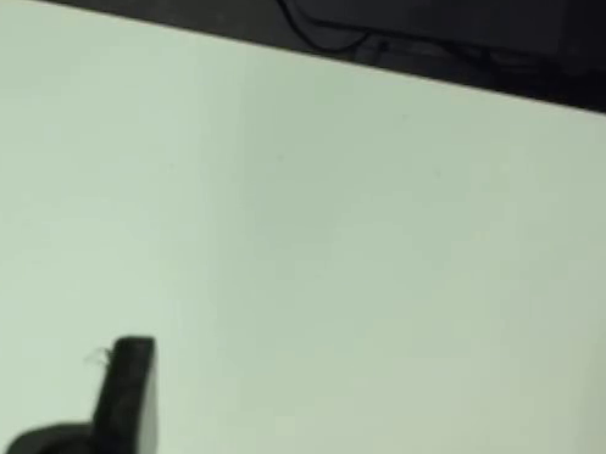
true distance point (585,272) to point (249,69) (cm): 19.2
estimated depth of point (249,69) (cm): 46.1
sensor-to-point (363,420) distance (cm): 44.5
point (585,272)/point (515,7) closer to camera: point (585,272)
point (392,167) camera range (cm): 45.0
